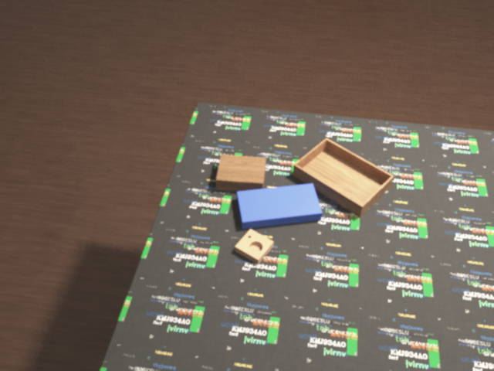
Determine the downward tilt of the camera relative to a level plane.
47°
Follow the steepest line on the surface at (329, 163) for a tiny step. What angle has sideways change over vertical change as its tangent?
90°
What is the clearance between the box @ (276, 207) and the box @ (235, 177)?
0.3 inches
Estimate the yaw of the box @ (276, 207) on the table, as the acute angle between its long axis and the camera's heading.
82°
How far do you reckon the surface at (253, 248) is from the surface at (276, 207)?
4.6 inches
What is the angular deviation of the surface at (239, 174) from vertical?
90°
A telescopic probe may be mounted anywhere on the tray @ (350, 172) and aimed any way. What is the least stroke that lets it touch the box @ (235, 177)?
2.7 inches
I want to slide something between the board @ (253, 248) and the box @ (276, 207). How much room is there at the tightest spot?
0.6 inches
